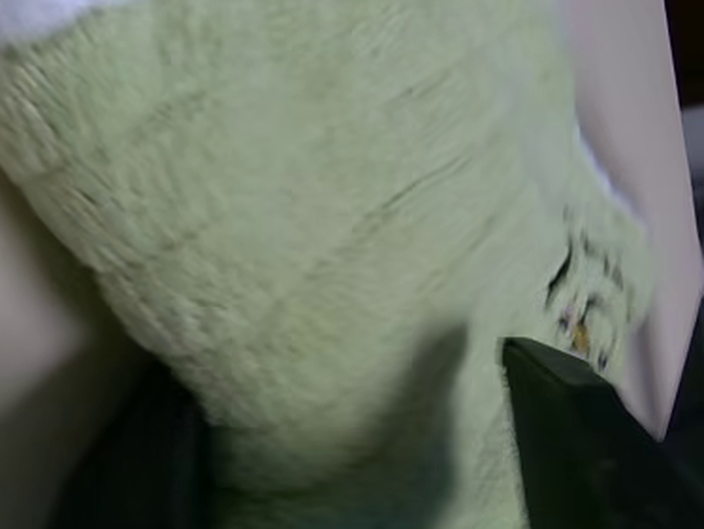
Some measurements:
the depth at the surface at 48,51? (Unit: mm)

Around 95 mm.

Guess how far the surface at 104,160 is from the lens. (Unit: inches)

4.0 in, roughly.

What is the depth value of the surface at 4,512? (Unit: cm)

Roughly 11.5 cm.

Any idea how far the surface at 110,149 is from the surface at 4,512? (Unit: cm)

approx 6.1 cm

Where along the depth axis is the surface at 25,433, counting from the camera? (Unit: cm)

Approximately 11.9 cm.

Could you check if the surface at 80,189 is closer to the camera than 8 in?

Yes.

